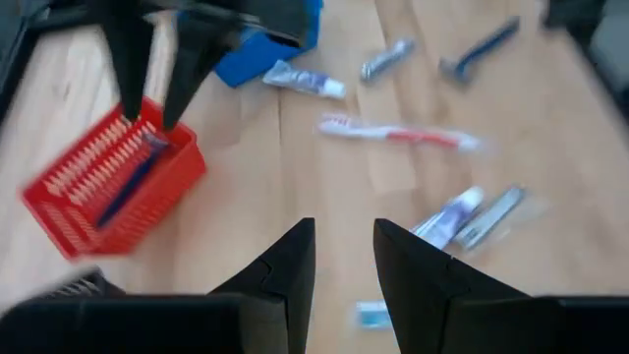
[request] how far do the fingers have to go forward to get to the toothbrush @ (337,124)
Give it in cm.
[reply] 24.1 cm
